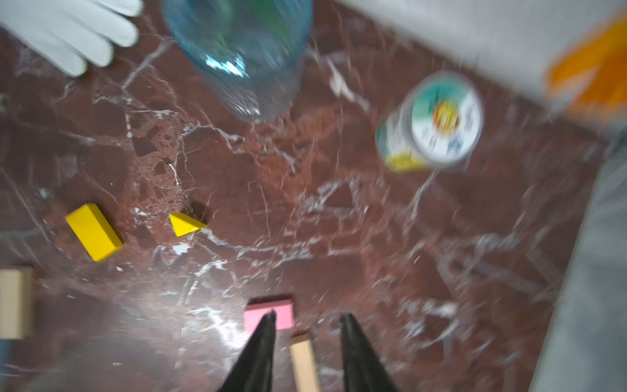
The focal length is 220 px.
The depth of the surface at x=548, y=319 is 14 inches.
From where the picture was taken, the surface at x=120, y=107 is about 11 inches away.
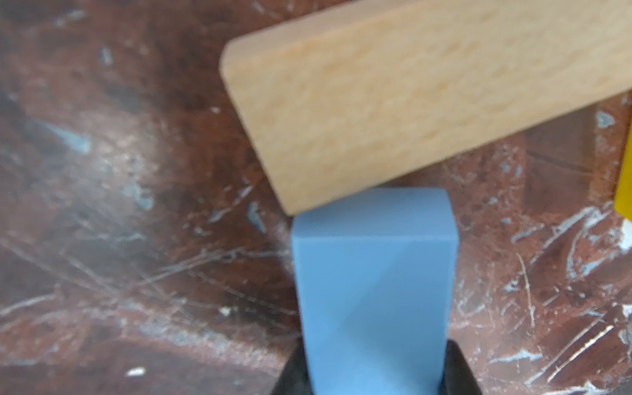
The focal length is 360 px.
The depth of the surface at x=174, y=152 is 3 inches.
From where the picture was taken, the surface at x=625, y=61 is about 2 inches away.
